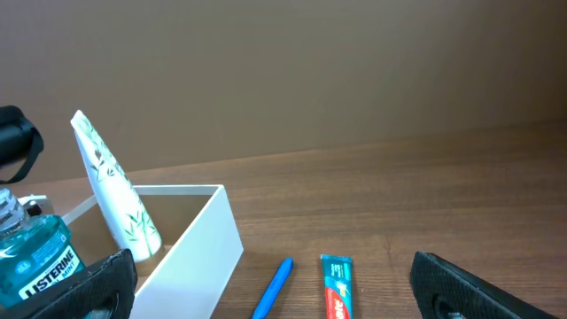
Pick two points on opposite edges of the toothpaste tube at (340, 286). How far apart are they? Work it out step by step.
Physical size: about 2.6 cm
Opposite edges: (325, 286), (350, 286)
Apparent size = 350 - 325 = 25 px
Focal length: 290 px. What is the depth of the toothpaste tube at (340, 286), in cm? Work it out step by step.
Distance = focal length * physical size / apparent size = 290 * 2.6 / 25 = 30.2 cm
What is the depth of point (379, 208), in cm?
40.7
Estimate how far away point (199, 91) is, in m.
0.589
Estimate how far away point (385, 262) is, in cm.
32.0
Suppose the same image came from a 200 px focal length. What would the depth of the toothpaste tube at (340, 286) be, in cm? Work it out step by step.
Distance = focal length * physical size / apparent size = 200 * 2.6 / 25 = 20.8 cm
